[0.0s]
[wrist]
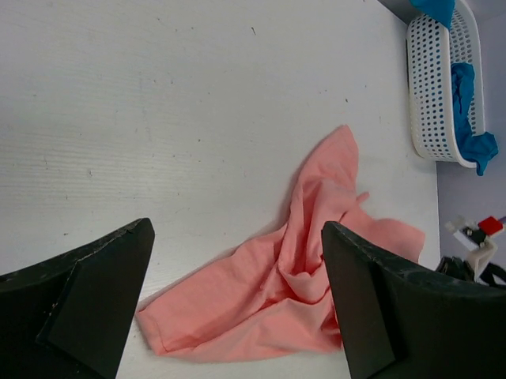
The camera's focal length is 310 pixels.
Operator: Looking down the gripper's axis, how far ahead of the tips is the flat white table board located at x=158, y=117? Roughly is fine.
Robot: The forward offset of the flat white table board located at x=158, y=117 from the gripper's fingertips along the gripper's axis is 161 mm.
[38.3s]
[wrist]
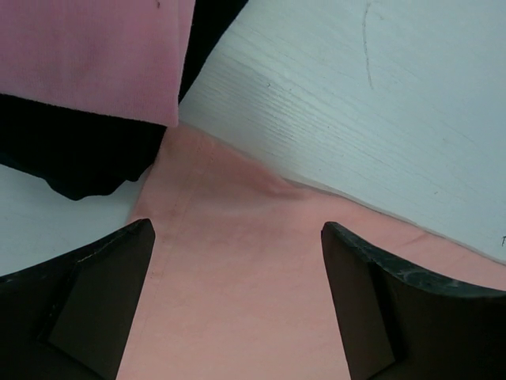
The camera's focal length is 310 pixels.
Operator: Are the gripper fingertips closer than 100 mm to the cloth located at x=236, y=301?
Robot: yes
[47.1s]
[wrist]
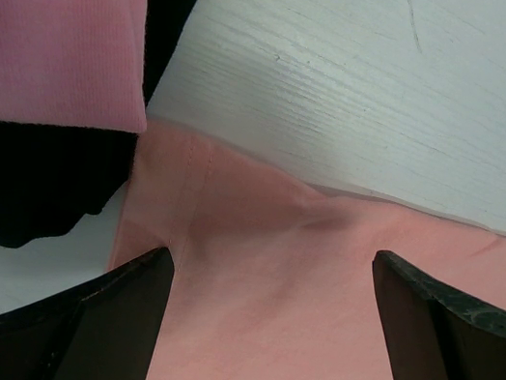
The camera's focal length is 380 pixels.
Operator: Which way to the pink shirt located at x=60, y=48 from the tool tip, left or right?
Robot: To line up with the pink shirt located at x=60, y=48, the gripper must shift left.
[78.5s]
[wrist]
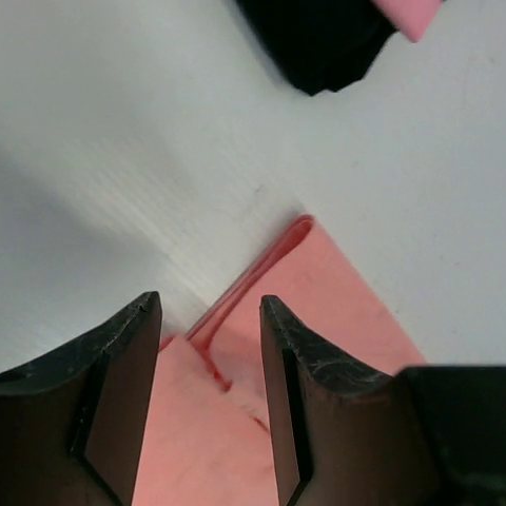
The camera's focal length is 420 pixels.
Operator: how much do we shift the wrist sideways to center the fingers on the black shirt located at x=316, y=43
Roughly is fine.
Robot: Relative to the jaws, the side-to-side position of the black shirt located at x=316, y=43 is 48 mm right.
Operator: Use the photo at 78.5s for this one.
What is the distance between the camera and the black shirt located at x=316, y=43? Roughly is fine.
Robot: In camera coordinates, the black shirt located at x=316, y=43 has a depth of 195 mm.
